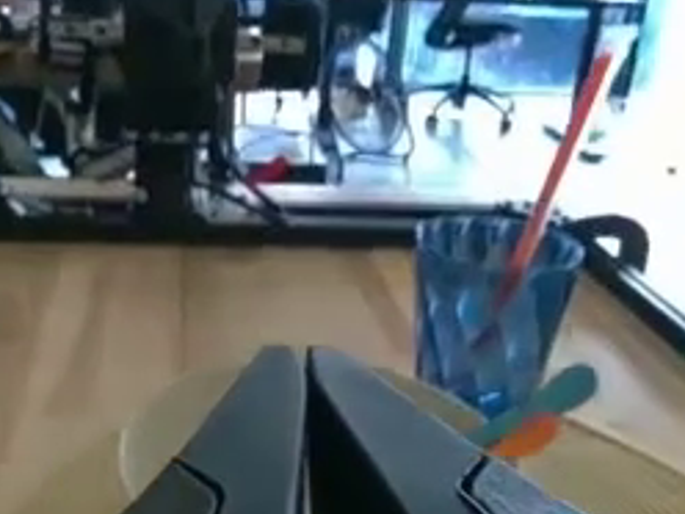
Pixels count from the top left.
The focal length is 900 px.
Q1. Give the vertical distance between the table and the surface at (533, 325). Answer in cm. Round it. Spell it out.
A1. Eight centimetres

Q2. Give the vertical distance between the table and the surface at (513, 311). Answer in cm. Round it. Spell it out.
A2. Nine centimetres

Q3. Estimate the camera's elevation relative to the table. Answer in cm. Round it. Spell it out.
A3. Twenty-nine centimetres

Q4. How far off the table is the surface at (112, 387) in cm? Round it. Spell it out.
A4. Zero centimetres

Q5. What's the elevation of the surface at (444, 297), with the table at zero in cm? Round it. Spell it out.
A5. Nine centimetres

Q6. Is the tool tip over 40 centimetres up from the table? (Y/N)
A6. N

